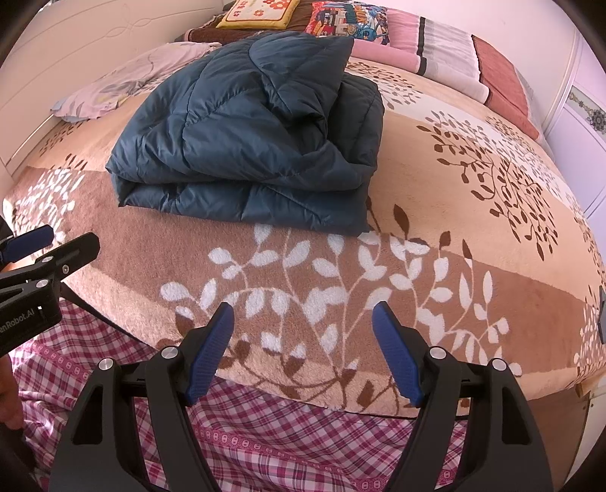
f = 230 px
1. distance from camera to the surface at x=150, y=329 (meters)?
It's roughly 0.172 m from the lens.
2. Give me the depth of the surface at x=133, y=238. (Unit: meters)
0.210 m, roughly.
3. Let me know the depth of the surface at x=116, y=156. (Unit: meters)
0.162 m from the camera.
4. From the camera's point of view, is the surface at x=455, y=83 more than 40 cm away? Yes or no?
yes
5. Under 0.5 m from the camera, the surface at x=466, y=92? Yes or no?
no
